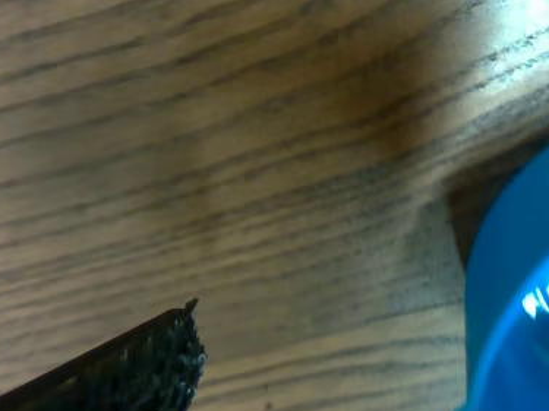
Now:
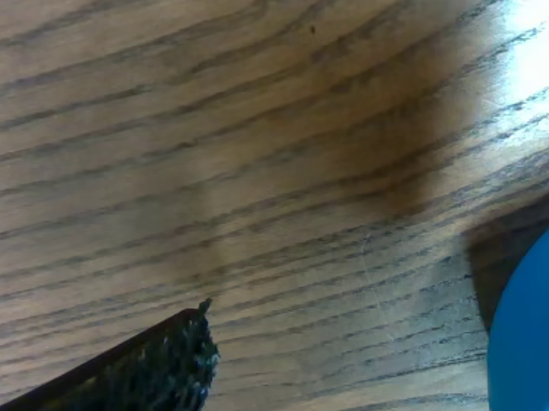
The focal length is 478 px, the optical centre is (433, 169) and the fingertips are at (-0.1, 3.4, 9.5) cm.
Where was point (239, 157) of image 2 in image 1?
[233, 106]
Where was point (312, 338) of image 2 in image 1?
[303, 283]
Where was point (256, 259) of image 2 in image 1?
[250, 206]
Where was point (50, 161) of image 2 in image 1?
[55, 111]
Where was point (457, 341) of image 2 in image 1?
[438, 285]
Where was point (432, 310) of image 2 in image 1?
[415, 255]
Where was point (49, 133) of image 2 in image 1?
[52, 84]
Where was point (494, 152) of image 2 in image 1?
[471, 101]
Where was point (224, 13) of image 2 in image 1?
out of view
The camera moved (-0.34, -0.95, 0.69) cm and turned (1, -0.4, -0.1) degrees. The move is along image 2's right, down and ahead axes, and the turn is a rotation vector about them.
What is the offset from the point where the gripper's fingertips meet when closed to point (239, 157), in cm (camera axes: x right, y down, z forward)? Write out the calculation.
Match in image 1: (233, 106)
Lens distortion: small
With the camera's turn undone = (233, 106) rotated by (-1, 0.4, 0.1) degrees = (237, 114)
Disparity in y = 114 - 157 = -43 px
Pixels from centre = 114 - 169 = -55 px
Depth = (focal length · move down - pixels from centre · move ahead) / disparity = (478 · (-0.95) - (-55) · 0.69) / (-43) = (-454.1 - (-37.95)) / (-43) = -416.15 / (-43) = 9.7 cm
Right of the camera = (x - centre x) · depth / focal length = (239 - 433) · 9.7 / 478 = -3.9 cm
Down from the camera = (y - centre y) · depth / focal length = (157 - 169) · 9.7 / 478 = -0.2 cm
Offset = (right, down, depth) - fingertips = (-3.9, -0.2, 9.7) - (-0.1, 3.4, 9.5) = (-3.8, -3.6, 0.2) cm
Would closing now pinch that exact spot? no
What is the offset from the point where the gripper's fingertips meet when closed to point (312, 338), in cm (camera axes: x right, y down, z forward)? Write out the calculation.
Match in image 1: (303, 283)
Lens distortion: small
With the camera's turn undone = (303, 283) rotated by (-1, 0.4, 0.1) degrees = (306, 291)
Disparity in y = 291 - 338 = -47 px
Pixels from centre = 291 - 169 = 122 px
Depth = (focal length · move down - pixels from centre · move ahead) / disparity = (478 · (-0.95) - 122 · 0.69) / (-47) = (-454.1 - 84.18) / (-47) = -538.28 / (-47) = 11.5 cm
Right of the camera = (x - centre x) · depth / focal length = (312 - 433) · 11.5 / 478 = -2.9 cm
Down from the camera = (y - centre y) · depth / focal length = (338 - 169) · 11.5 / 478 = 4.1 cm
Offset = (right, down, depth) - fingertips = (-2.9, 4.1, 11.5) - (-0.1, 3.4, 9.5) = (-2.8, 0.7, 2.0) cm
Would closing now pinch that exact spot? maybe
